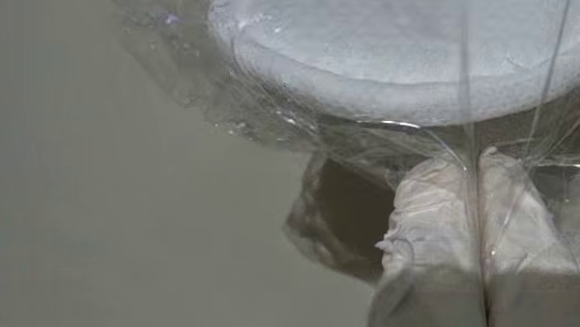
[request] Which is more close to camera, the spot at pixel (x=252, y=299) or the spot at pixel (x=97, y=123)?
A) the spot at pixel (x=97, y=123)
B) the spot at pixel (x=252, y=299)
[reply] B
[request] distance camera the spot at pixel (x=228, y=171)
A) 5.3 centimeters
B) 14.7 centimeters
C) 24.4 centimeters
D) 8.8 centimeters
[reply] C
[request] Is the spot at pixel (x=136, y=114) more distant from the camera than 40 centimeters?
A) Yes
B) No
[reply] B
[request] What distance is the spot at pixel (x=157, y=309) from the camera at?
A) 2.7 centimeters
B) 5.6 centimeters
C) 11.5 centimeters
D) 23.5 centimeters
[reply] D
